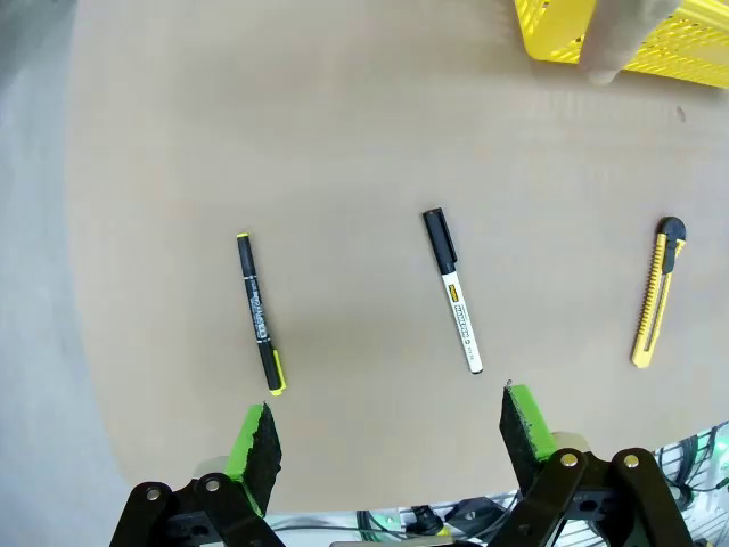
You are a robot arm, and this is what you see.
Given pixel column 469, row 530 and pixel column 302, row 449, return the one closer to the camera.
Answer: pixel column 302, row 449
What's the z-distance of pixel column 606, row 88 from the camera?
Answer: around 0.299 m
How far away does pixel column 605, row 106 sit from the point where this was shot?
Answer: around 0.302 m
